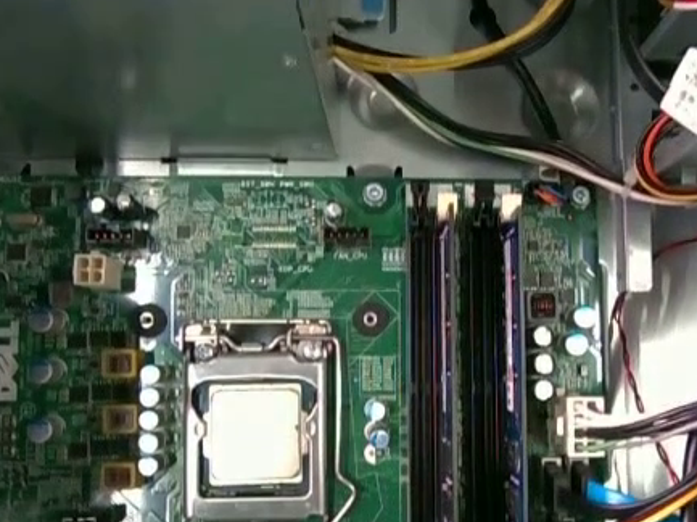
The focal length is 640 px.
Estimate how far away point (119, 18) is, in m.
0.136
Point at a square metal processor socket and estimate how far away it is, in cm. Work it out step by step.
Location: (255, 418)
Endpoints: (253, 384), (253, 485)
Size in the image = 485 - 384 = 101 px
Real size: about 3.3 cm
Depth = focal length * real size / size in the image = 640 * 3.3 / 101 = 20.9 cm
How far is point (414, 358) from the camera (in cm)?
21.6
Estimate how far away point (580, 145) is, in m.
0.237
